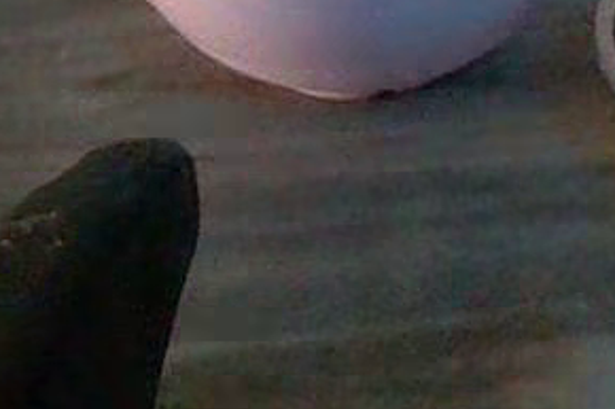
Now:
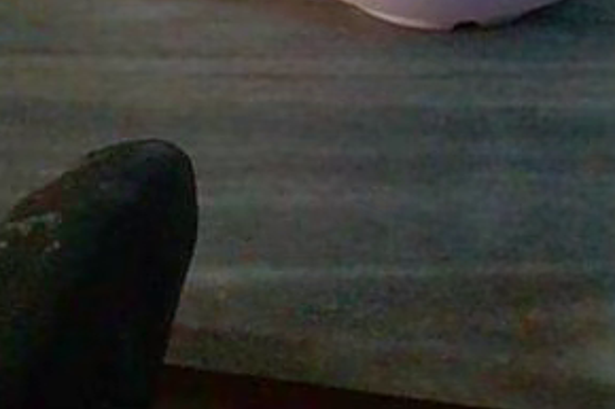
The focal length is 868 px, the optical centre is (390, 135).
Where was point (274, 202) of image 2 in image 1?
[212, 279]
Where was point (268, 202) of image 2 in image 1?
[206, 279]
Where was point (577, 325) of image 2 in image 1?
[494, 368]
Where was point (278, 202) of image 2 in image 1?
[216, 279]
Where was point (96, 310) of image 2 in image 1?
on the gripper
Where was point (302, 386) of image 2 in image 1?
out of view
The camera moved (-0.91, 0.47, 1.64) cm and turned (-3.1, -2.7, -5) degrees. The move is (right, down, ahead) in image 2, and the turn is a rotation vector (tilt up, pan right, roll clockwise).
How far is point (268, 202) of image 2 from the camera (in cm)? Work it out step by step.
Same point in image 1: (206, 279)
Lens distortion: small
Corrected for the turn = (206, 279) rotated by (3.1, 2.7, 5) degrees = (240, 216)
Shift in x = 240 - 268 = -28 px
Pixels from centre = 240 - 390 = -150 px
Depth = (focal length * move right - pixels from centre * move ahead) / shift = (868 * (-0.91) - (-150) * 1.64) / (-28) = (-789.88 - (-246)) / (-28) = -543.88 / (-28) = 19.4 cm
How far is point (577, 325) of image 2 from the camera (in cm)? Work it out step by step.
Same point in image 1: (494, 368)
Lens distortion: small
Corrected for the turn = (494, 368) rotated by (3.1, 2.7, 5) degrees = (515, 329)
Shift in x = 515 - 577 = -62 px
Pixels from centre = 515 - 390 = 125 px
Depth = (focal length * move right - pixels from centre * move ahead) / shift = (868 * (-0.91) - 125 * 1.64) / (-62) = (-789.88 - 205) / (-62) = -994.88 / (-62) = 16.0 cm
